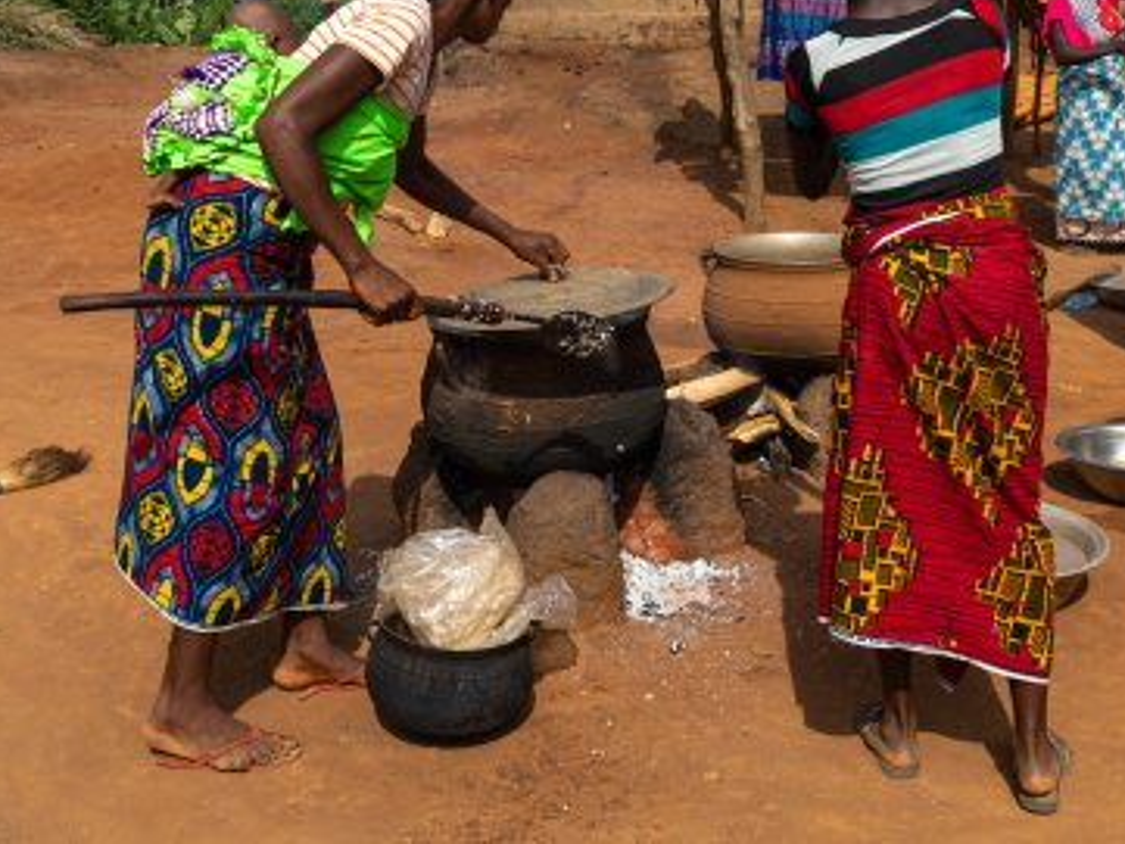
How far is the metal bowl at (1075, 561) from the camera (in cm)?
392.0
